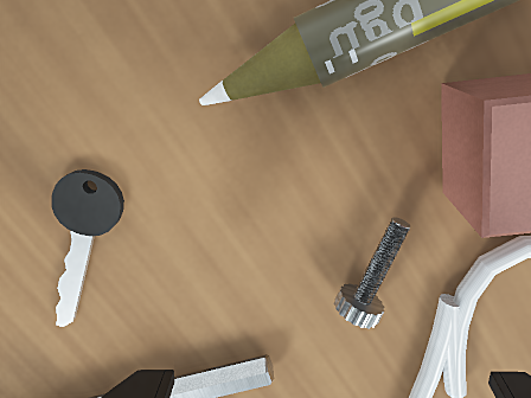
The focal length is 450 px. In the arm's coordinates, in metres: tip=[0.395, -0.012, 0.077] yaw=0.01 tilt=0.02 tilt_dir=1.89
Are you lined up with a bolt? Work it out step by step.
Bolt: at (363, 297)
Spot straight below the gripper: (327, 318)
Error right in the image ≈ 0.010 m
Error up in the image ≈ 0.015 m
Image right, in the arm's axes = (cos(yaw), sin(yaw)) = (cos(0.01), sin(0.01)) = (1.000, 0.010)
Image up, in the arm's axes = (-sin(yaw), cos(yaw)) = (-0.010, 1.000)
Move = error right × image right + error up × image up = 0.010 × (1.000, 0.010) + 0.015 × (-0.010, 1.000) = (0.010, 0.015) m
Target = tip + move = (0.395, -0.012) + (0.010, 0.015) = (0.405, 0.003) m
Length of the move = √(0.010² + 0.015²) = 0.018 m
Lined up (within 0.02 m)? 0.018 < 0.02, so yes
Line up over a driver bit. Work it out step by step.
Driver bit: at (222, 379)
Spot straight below the gripper: (327, 318)
Error right in the image ≈ -0.032 m
Error up in the image ≈ -0.018 m
Image right, in the arm's axes = (cos(yaw), sin(yaw)) = (cos(0.01), sin(0.01)) = (1.000, 0.010)
Image up, in the arm's axes = (-sin(yaw), cos(yaw)) = (-0.010, 1.000)
Move = error right × image right + error up × image up = -0.032 × (1.000, 0.010) + (-0.018) × (-0.010, 1.000) = (-0.032, -0.018) m
Target = tip + move = (0.395, -0.012) + (-0.032, -0.018) = (0.363, -0.030) m
Length of the move = √((-0.032)² + (-0.018)²) = 0.037 m
Lined up to begin with (within 0.02 m)? 0.037 ≥ 0.02, so no
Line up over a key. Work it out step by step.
Key: at (83, 226)
Spot straight below the gripper: (327, 318)
Error right in the image ≈ -0.072 m
Error up in the image ≈ 0.033 m
Image right, in the arm's axes = (cos(yaw), sin(yaw)) = (cos(0.01), sin(0.01)) = (1.000, 0.010)
Image up, in the arm's axes = (-sin(yaw), cos(yaw)) = (-0.010, 1.000)
Move = error right × image right + error up × image up = -0.072 × (1.000, 0.010) + 0.033 × (-0.010, 1.000) = (-0.072, 0.032) m
Target = tip + move = (0.395, -0.012) + (-0.072, 0.032) = (0.323, 0.020) m
Length of the move = √((-0.072)² + 0.032²) = 0.079 m
Lined up to begin with (within 0.02 m)? 0.079 ≥ 0.02, so no
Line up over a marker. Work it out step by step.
Marker: at (403, 13)
Spot straight below the gripper: (327, 318)
Error right in the image ≈ 0.012 m
Error up in the image ≈ 0.093 m
Image right, in the arm's axes = (cos(yaw), sin(yaw)) = (cos(0.01), sin(0.01)) = (1.000, 0.010)
Image up, in the arm's axes = (-sin(yaw), cos(yaw)) = (-0.010, 1.000)
Move = error right × image right + error up × image up = 0.012 × (1.000, 0.010) + 0.093 × (-0.010, 1.000) = (0.011, 0.093) m
Target = tip + move = (0.395, -0.012) + (0.011, 0.093) = (0.406, 0.081) m
Length of the move = √(0.011² + 0.093²) = 0.094 m
Lined up to begin with (within 0.02 m)? 0.094 ≥ 0.02, so no
